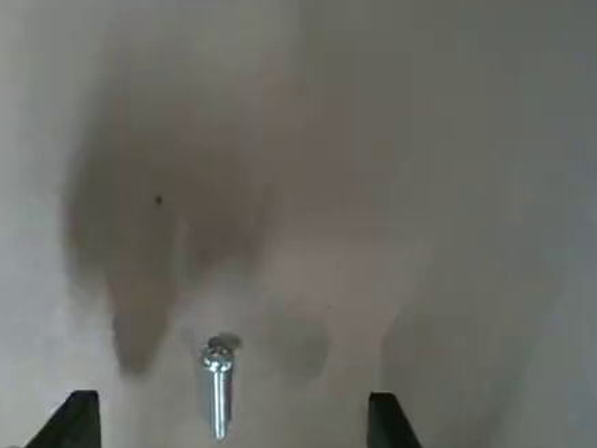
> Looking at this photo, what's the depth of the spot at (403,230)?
5.7 inches.
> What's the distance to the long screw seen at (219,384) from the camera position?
6.2 inches.
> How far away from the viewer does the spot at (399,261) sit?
5.8 inches.
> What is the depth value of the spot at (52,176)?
5.4 inches.
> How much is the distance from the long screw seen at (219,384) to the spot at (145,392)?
1.0 inches.
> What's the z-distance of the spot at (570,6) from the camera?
4.9 inches.
